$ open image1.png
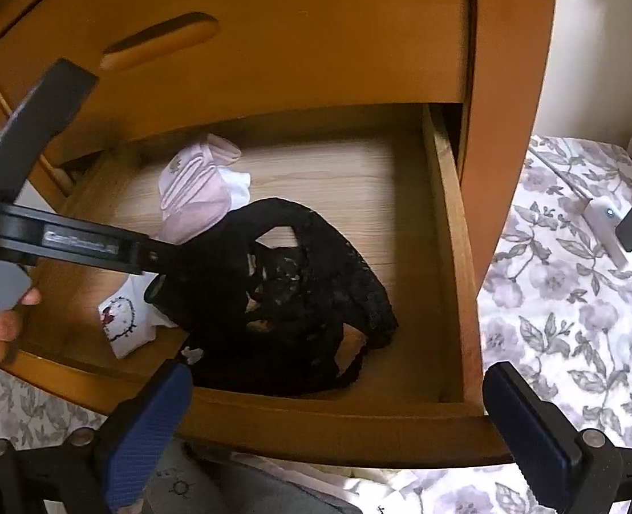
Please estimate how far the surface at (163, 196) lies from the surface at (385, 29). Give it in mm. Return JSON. {"answer_mm": 248}
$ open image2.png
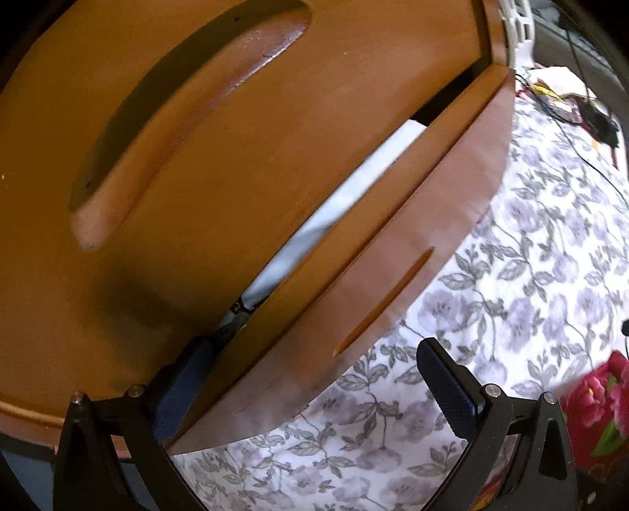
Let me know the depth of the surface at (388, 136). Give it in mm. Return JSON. {"answer_mm": 102}
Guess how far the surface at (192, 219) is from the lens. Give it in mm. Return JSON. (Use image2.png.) {"answer_mm": 74}
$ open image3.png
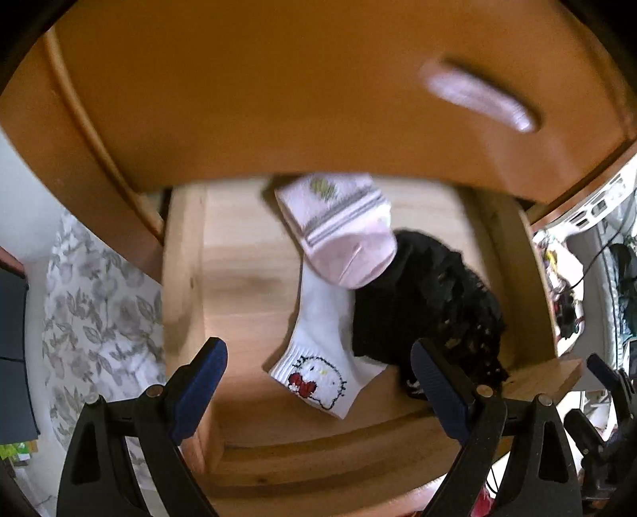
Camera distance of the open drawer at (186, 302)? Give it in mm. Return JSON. {"answer_mm": 144}
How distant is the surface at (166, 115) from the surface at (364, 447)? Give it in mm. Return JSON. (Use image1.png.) {"answer_mm": 240}
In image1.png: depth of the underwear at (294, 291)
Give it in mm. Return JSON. {"answer_mm": 246}
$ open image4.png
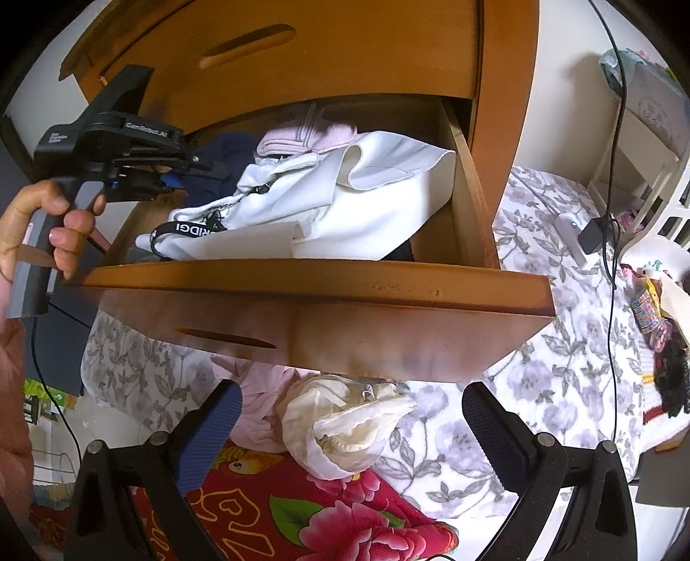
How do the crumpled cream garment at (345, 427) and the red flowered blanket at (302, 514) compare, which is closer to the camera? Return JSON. {"answer": "red flowered blanket"}
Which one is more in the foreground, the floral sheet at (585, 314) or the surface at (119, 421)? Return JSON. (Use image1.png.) {"answer": "surface at (119, 421)"}
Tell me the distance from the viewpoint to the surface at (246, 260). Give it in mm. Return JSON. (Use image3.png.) {"answer_mm": 201}
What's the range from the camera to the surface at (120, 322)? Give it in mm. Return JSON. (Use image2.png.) {"answer_mm": 75}
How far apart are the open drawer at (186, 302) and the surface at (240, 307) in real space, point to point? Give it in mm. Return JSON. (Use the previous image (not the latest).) {"answer_mm": 52}
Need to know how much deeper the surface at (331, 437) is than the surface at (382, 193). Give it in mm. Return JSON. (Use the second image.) {"answer_mm": 199}
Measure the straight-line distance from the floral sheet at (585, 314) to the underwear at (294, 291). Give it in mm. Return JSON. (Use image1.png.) {"answer_mm": 366}
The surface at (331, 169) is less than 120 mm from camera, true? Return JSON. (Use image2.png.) {"answer": true}
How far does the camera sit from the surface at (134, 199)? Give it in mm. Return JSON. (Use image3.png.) {"answer_mm": 99}
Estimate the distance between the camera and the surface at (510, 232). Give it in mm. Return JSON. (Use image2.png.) {"answer_mm": 265}
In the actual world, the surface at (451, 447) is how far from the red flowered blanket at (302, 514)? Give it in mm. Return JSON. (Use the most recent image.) {"answer_mm": 205}
